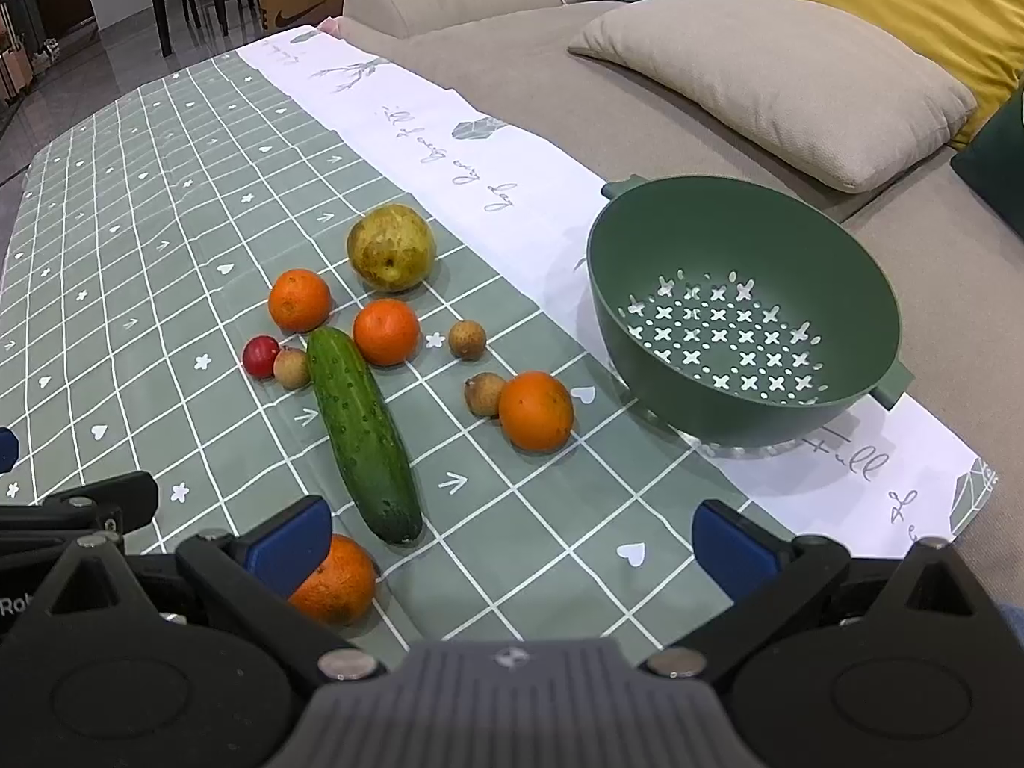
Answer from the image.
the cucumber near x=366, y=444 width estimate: 3.6 cm
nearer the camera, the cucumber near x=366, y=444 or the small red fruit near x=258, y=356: the cucumber
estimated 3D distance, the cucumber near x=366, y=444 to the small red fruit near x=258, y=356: 11.7 cm
